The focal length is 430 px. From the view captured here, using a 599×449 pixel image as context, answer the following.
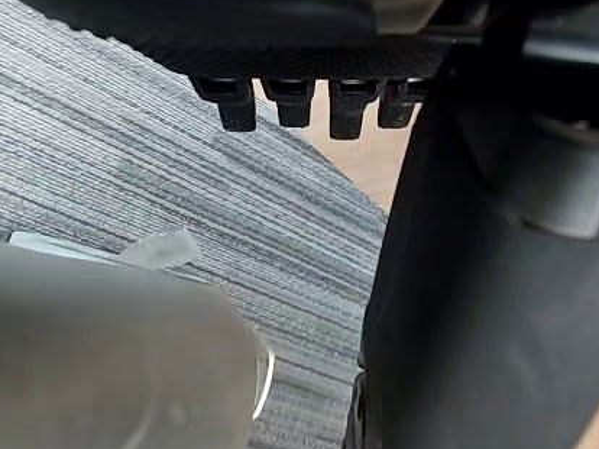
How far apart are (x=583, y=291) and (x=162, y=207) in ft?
1.527

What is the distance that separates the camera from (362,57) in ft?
0.219

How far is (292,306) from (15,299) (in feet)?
1.436

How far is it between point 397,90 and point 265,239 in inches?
16.47

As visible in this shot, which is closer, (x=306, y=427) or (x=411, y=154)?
(x=411, y=154)

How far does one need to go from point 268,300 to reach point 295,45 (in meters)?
0.472

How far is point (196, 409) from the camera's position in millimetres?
127

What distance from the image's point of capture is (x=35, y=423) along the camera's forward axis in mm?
96

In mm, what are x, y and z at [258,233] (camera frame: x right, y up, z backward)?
(-48, -10, -518)

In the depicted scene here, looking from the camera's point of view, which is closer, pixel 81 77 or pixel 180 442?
pixel 180 442

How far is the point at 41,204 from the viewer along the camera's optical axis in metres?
0.429

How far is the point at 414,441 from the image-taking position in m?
0.061

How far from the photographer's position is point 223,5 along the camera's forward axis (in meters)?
0.051

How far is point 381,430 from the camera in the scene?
0.216 ft

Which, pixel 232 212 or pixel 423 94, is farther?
pixel 232 212

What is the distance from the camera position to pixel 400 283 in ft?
0.198

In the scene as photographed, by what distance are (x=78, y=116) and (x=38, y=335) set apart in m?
0.400

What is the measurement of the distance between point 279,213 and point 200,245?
102 millimetres

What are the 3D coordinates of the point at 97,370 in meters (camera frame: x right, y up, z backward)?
(-0.048, -0.035, -0.109)

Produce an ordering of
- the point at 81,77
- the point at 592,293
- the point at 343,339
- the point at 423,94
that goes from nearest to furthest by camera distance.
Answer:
the point at 592,293, the point at 423,94, the point at 81,77, the point at 343,339

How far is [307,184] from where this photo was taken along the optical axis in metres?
0.548

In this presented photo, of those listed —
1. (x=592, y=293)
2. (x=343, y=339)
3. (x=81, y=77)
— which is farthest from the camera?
(x=343, y=339)

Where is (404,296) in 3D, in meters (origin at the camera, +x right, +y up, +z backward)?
(0.014, -0.010, -0.059)
